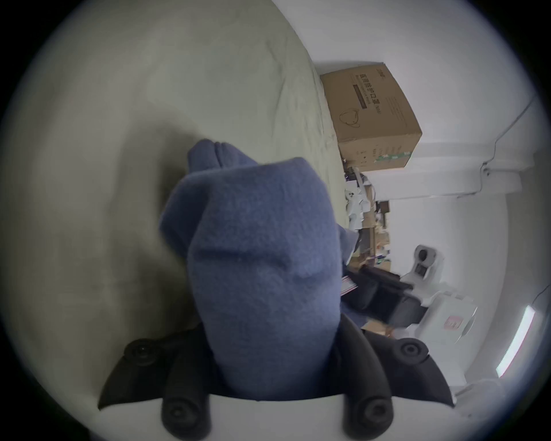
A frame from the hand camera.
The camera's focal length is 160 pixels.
camera to the spot at pixel (152, 126) distance pls
[A] 2.6 cm
[B] 1.4 cm
[C] 4.8 cm

[C]

So is the spot at pixel (278, 160) further from the camera than 30 cm, would you say?
[A] No
[B] Yes

[A]

The spot at pixel (358, 133) is how far from the spot at pixel (220, 95)?
[A] 41.8 cm
[B] 86.8 cm

[B]

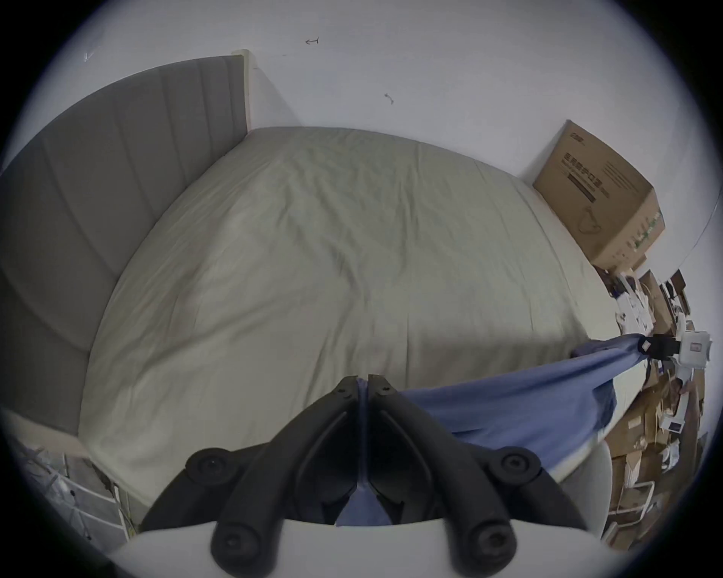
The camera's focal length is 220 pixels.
camera to the spot at pixel (346, 142) distance pls
[A] 122.0 cm
[B] 62.0 cm
[C] 31.5 cm

[B]

So is the spot at pixel (485, 273) further from the camera than 80 cm, would you say?
[A] Yes
[B] No

[B]

The spot at pixel (346, 142) is how far from the spot at pixel (485, 273)?
[A] 127.8 cm
[B] 571.4 cm
[C] 270.2 cm
[D] 60.4 cm

[D]

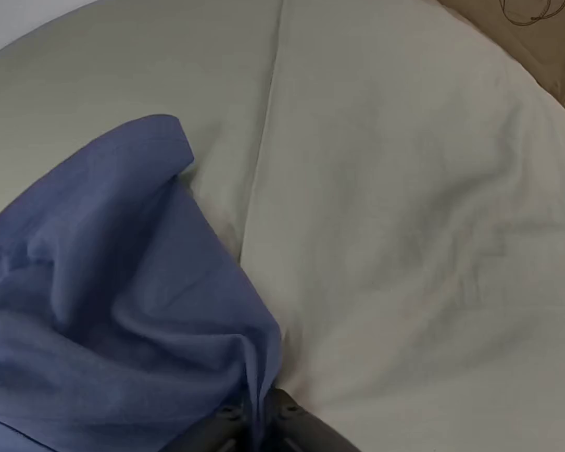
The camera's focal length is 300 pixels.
camera to the spot at pixel (150, 140) distance pls
[A] 8.1 cm
[B] 4.6 cm
[C] 24.3 cm
[D] 14.0 cm

[D]

So is the spot at pixel (338, 202) further from the camera than 20 cm, would you say?
[A] Yes
[B] No

[B]

The spot at pixel (81, 246) is how far from the spot at pixel (290, 122)?
[A] 1.6 cm
[B] 6.6 cm
[C] 3.3 cm
[D] 13.3 cm

[D]

